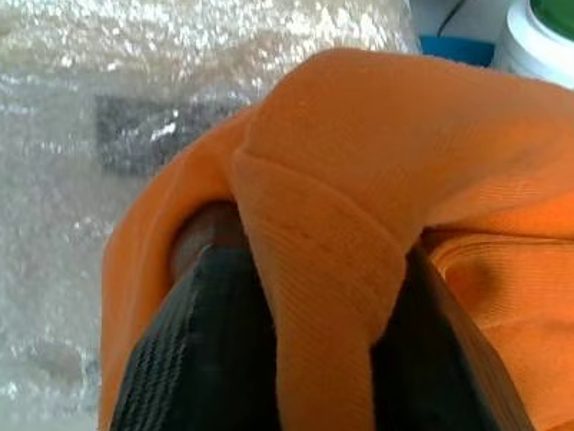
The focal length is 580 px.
- I want the depth gap: how far behind the spot at pixel <506, 315> is the spot at pixel <80, 191>?
- 0.195 m
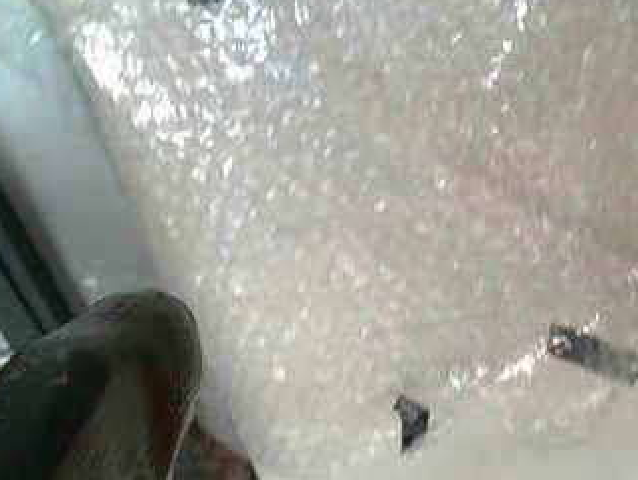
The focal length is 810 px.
- I want the depth gap: how far behind the spot at pixel <543, 86> is the spot at pixel <62, 209>?
- 0.654 m
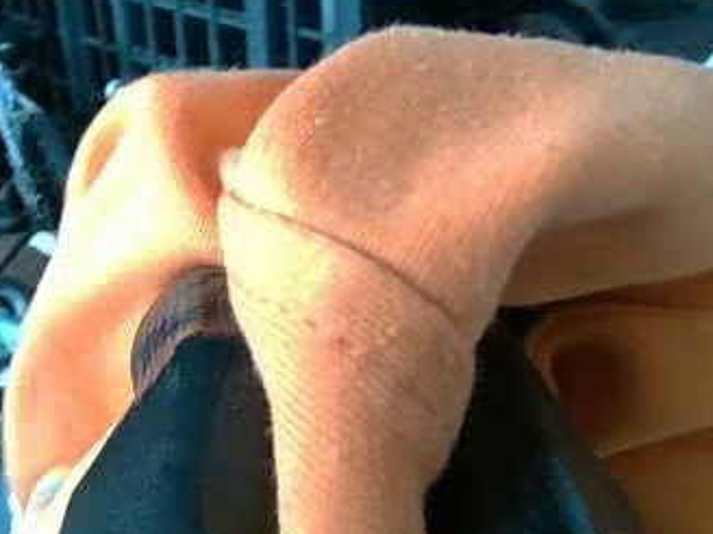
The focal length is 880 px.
- I want the depth gap: how far behind the orange garment @ <464, 250> is the spot at pixel <655, 463>?
- 0.038 m
